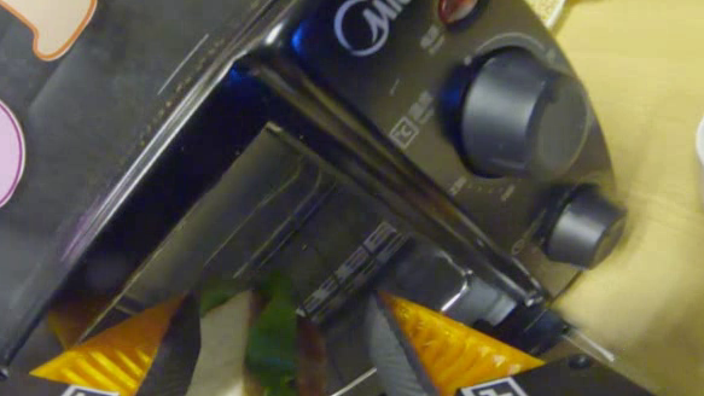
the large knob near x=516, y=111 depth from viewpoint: 83 millimetres
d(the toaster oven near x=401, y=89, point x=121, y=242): 75 millimetres
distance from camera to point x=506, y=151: 88 millimetres
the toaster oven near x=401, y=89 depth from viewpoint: 82 millimetres
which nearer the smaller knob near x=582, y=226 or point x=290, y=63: point x=290, y=63
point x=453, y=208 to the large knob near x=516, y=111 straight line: 34 millimetres
